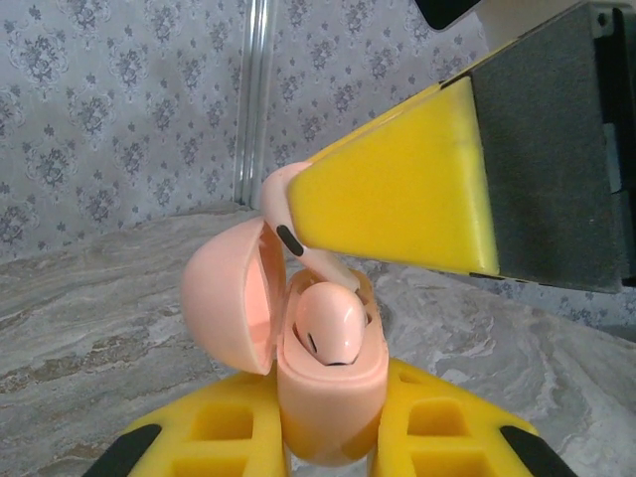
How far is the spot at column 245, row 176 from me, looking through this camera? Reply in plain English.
The spot at column 245, row 176 sits about 0.823 m away.
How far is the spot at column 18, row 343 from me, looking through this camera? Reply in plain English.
The spot at column 18, row 343 sits about 0.344 m away.
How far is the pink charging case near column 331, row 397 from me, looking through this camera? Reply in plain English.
The pink charging case near column 331, row 397 sits about 0.062 m away.
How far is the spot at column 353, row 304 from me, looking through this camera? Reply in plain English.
The spot at column 353, row 304 sits about 0.068 m away.
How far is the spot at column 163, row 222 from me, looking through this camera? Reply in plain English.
The spot at column 163, row 222 sits about 0.634 m away.
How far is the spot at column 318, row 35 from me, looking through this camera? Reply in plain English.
The spot at column 318, row 35 sits about 0.680 m away.
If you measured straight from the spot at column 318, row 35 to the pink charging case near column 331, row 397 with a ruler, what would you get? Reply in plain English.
It comes to 0.727 m.
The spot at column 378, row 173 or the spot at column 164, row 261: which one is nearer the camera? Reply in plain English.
Looks like the spot at column 378, row 173.
